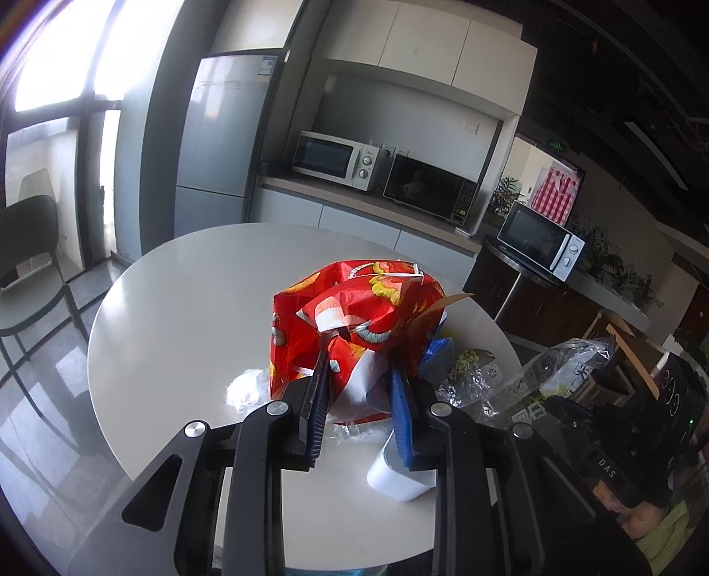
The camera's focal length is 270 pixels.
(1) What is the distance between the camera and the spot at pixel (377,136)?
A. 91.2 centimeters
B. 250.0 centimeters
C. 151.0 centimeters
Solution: C.
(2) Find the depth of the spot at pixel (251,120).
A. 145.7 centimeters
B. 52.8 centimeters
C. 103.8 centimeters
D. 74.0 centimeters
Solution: C.
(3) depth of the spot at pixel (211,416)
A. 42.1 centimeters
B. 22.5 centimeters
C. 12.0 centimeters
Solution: B.
